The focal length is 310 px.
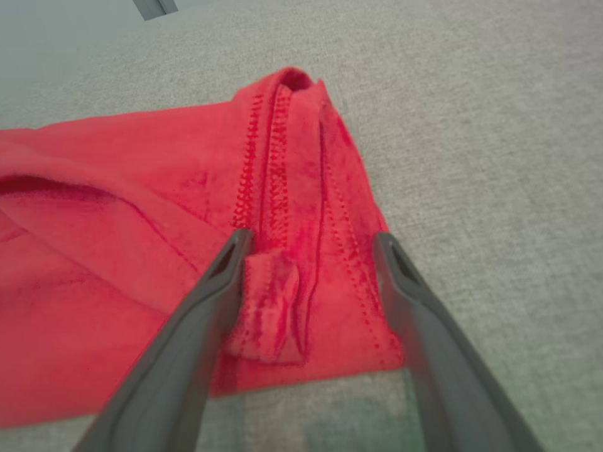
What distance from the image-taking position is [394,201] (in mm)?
105

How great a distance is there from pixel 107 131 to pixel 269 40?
106mm

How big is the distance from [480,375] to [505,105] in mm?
108

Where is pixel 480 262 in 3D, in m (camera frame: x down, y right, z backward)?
(0.011, 0.054, -0.089)

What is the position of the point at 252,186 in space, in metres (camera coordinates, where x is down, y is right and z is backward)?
(-0.014, -0.017, -0.106)

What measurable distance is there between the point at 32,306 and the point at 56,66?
234 mm

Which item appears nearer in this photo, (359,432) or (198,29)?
(359,432)

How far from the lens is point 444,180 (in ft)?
0.345

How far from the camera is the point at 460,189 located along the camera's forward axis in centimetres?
10.2

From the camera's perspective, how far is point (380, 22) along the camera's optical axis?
0.170 meters

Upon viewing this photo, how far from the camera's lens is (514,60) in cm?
13.0

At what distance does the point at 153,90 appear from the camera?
17.9 centimetres

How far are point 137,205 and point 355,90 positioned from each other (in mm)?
104

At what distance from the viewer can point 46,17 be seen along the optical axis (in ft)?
1.669

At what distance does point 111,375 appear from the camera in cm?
9.4

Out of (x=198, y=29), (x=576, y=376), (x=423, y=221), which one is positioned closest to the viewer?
(x=576, y=376)

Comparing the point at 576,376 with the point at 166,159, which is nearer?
the point at 576,376

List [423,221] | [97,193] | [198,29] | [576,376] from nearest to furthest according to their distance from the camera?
[576,376], [423,221], [97,193], [198,29]

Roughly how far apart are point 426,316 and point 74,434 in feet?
0.358

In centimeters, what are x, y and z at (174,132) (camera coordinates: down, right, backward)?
(-4.2, -5.7, -13.9)

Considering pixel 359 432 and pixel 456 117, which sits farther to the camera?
pixel 456 117

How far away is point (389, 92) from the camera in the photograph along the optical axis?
13.4 cm

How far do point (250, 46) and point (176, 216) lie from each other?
5.05 inches
